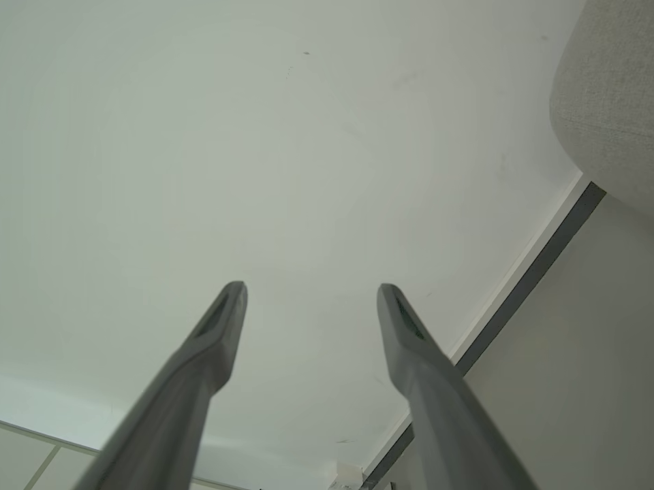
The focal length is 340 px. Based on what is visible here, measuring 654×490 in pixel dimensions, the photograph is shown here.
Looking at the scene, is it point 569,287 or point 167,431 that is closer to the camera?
point 167,431

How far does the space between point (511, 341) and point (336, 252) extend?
429 millimetres

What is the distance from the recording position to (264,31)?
1.718ft

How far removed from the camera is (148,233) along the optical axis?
66.6 cm

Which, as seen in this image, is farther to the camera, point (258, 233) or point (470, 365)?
point (470, 365)

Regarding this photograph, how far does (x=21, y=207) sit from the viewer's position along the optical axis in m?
0.644

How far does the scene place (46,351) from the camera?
81.0 cm

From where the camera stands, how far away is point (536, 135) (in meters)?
0.577

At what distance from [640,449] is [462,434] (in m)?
0.587

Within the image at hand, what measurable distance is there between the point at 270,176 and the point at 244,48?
0.657ft

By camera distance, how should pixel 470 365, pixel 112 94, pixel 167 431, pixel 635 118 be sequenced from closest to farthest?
pixel 167 431, pixel 635 118, pixel 112 94, pixel 470 365

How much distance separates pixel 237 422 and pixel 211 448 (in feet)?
0.536

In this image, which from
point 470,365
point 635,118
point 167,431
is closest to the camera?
point 167,431

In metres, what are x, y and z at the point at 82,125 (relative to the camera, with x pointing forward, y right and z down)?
(0.580, -0.431, -0.211)

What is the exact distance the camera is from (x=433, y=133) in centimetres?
58.0

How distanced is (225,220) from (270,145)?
170 millimetres

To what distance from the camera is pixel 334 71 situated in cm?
54.5

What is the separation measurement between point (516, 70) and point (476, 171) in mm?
161

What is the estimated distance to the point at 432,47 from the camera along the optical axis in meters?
0.529

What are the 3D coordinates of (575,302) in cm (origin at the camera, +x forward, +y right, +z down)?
(60.1, 45.2, 10.4)

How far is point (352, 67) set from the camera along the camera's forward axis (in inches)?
21.31

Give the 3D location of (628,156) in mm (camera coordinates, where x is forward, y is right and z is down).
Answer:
(262, 234, -69)
